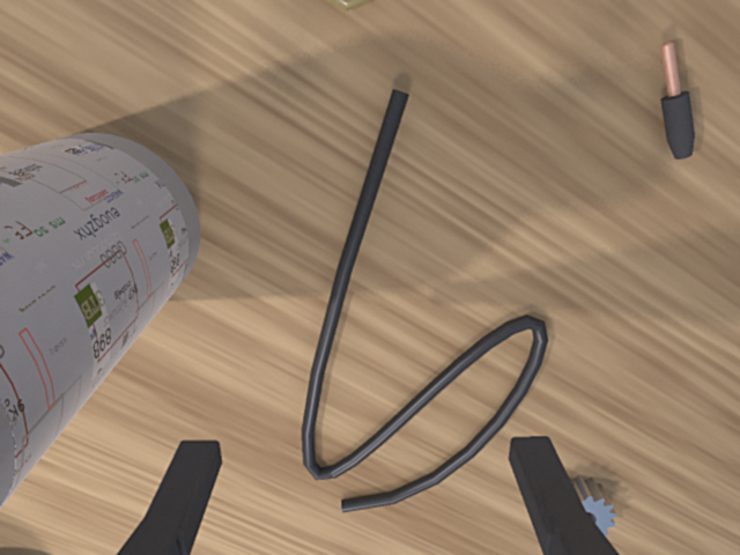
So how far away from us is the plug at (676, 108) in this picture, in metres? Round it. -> 0.18
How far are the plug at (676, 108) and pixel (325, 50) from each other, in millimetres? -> 122
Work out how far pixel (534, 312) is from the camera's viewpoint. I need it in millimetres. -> 218
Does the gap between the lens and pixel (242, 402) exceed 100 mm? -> Yes
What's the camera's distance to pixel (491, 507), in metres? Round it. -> 0.26
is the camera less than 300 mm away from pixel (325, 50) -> Yes
